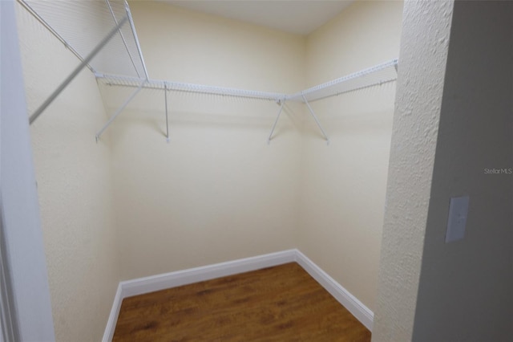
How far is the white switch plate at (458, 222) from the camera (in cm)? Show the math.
Edges: (460, 196), (454, 241)
Physical size ~ 11.8 cm
Size in the image = sqrt((460 - 454)**2 + (241 - 196)**2) = 45 px
Focal length ~ 210 px
Depth = focal length * physical size / size in the image = 210 * 11.8 / 45 = 55.1 cm
